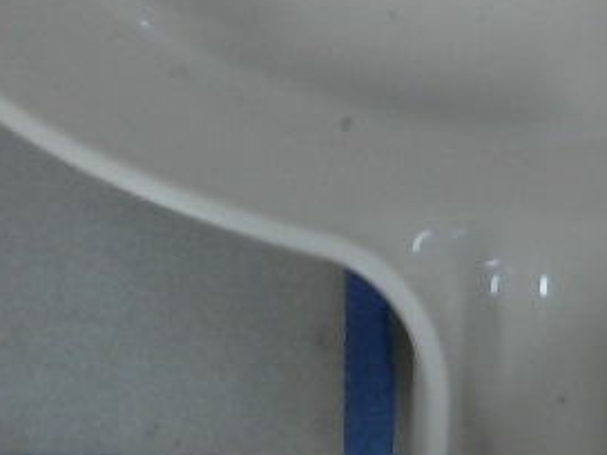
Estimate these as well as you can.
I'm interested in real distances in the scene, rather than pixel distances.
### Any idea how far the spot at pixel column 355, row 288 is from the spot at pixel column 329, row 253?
About 0.060 m, straight-line.

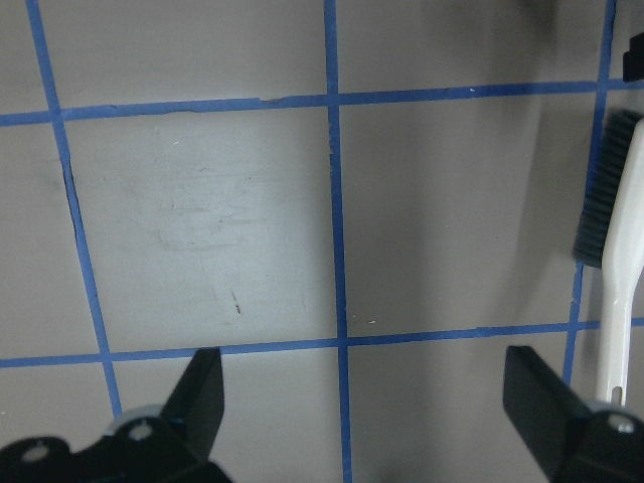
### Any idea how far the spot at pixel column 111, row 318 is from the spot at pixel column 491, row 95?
About 0.415 m, straight-line.

